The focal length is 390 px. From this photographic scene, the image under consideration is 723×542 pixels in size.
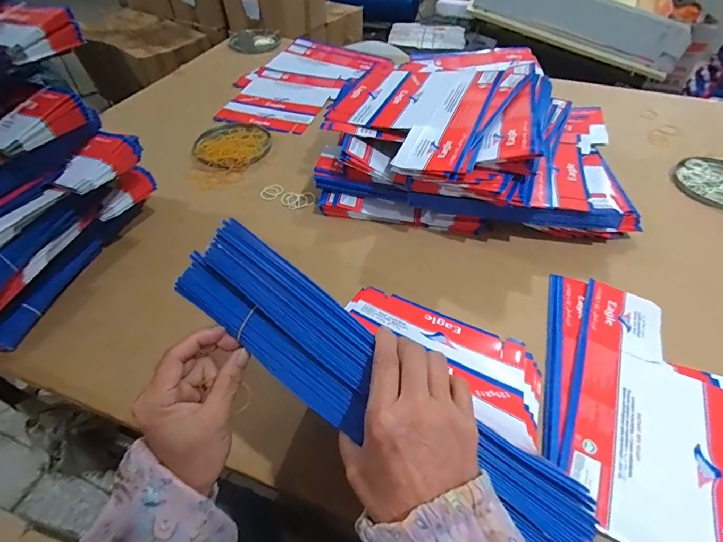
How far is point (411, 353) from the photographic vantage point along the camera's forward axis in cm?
27.7

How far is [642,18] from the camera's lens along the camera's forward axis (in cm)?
176.8

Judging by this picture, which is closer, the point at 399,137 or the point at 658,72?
the point at 399,137

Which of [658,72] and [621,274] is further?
[658,72]

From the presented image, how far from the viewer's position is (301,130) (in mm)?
921

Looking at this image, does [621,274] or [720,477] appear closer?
[720,477]

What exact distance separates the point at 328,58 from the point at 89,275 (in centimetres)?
85.5

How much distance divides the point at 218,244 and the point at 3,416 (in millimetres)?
1258

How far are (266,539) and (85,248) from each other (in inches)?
22.19

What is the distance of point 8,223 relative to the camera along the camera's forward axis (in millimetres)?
457

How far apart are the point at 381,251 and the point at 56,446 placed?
84.5 centimetres

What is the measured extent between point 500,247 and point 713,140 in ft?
2.104

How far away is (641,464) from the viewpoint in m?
0.427

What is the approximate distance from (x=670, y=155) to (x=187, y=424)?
3.355 ft

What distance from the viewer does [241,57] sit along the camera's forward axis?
3.966 ft

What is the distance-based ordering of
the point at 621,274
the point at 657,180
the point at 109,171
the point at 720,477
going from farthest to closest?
the point at 657,180 > the point at 621,274 > the point at 109,171 > the point at 720,477

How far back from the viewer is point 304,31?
5.883 ft

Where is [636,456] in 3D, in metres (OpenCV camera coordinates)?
(0.311, 0.209, 0.433)

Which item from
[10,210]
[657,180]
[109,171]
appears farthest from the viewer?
[657,180]

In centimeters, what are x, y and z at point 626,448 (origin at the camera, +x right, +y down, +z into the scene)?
(30.1, 20.1, 43.6)

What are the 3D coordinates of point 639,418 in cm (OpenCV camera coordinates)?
(33.4, 17.7, 46.0)

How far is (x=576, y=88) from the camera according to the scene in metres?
1.018

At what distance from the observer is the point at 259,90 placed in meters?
1.031
